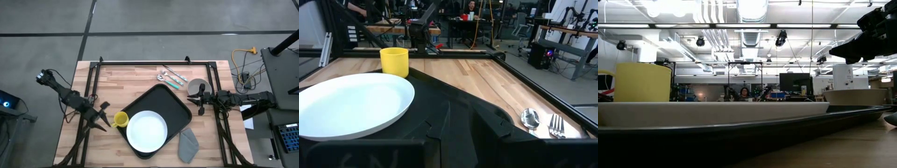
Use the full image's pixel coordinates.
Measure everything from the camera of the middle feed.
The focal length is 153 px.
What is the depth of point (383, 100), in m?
0.385
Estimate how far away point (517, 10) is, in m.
4.266
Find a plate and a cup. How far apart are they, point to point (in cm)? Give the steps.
Plate: at (350, 105), depth ≈ 36.2 cm
Cup: at (394, 60), depth ≈ 46.6 cm
Difference across the image ≈ 14.0 cm
Depth difference = 46.6 − 36.2 = 10.4 cm
Total distance = √(difference across the image² + depth difference²) = √(14.0² + 10.4²) = 17.4 cm
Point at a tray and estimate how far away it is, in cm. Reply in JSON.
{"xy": [453, 101], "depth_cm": 41.4}
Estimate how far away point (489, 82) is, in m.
0.538
